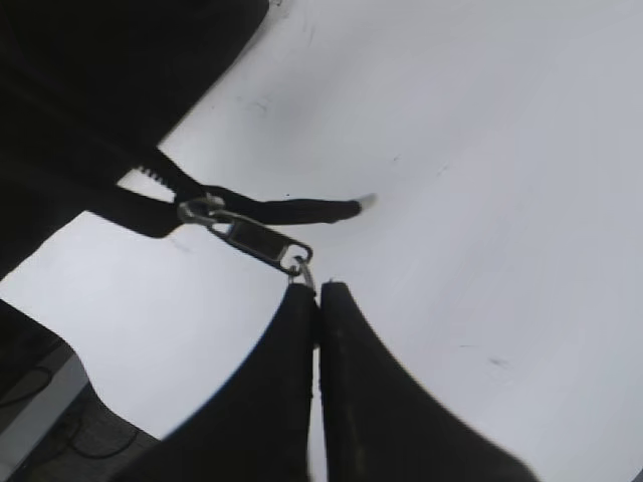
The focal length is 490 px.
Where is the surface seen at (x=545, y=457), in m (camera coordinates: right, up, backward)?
(0.179, -0.190, -0.401)

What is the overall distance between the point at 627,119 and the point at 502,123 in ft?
0.31

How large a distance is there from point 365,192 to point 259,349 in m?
0.24

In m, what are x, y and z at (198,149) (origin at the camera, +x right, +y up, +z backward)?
(-0.076, 0.044, -0.298)

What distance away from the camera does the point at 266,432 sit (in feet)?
0.21

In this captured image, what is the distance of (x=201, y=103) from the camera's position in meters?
0.29

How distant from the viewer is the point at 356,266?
1.093 feet

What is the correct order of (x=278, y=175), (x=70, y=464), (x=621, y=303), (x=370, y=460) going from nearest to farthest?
1. (x=370, y=460)
2. (x=278, y=175)
3. (x=621, y=303)
4. (x=70, y=464)

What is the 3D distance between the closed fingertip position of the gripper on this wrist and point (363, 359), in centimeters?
3.8

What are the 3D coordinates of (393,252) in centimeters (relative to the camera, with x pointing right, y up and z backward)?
(4.8, -2.0, -33.6)

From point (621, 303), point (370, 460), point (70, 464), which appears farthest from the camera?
point (70, 464)

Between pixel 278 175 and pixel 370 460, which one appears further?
pixel 278 175

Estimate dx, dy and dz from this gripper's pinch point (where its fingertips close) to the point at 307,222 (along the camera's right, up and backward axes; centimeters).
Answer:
(-0.9, 2.6, -19.5)

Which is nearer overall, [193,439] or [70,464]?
[193,439]

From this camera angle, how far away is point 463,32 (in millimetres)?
311

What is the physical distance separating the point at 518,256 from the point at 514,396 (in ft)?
0.37

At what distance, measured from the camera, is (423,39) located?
0.31 meters

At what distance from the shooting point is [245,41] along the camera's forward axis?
284 mm

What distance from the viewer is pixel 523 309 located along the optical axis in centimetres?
36.6

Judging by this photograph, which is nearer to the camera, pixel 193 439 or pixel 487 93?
pixel 193 439

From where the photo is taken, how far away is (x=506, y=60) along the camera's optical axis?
1.052 feet

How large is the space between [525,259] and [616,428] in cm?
17.9

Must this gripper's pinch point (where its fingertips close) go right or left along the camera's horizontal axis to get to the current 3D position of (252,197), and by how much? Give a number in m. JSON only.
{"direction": "left", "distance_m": 0.044}

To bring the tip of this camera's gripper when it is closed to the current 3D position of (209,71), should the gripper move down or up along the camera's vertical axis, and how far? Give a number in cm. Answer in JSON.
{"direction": "up", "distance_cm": 11.1}

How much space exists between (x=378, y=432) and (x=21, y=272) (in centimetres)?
29.6

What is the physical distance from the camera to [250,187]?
0.31 meters

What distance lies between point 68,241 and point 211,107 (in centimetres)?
11.6
